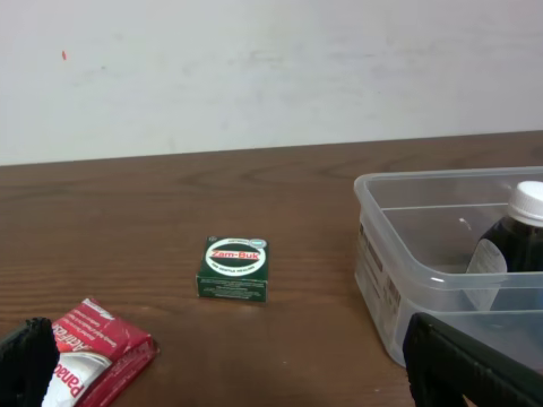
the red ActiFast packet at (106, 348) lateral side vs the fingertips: left
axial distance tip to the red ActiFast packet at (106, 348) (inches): 4.3
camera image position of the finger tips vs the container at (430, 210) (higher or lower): lower
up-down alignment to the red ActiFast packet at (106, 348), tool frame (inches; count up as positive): -4.9
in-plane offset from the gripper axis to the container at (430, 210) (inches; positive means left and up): -7.3, -3.0
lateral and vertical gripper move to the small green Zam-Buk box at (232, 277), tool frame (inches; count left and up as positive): -0.4, -5.0
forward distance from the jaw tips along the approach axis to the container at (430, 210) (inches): 8.6
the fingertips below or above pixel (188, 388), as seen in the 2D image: above
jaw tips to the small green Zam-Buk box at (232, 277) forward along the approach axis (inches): 7.4
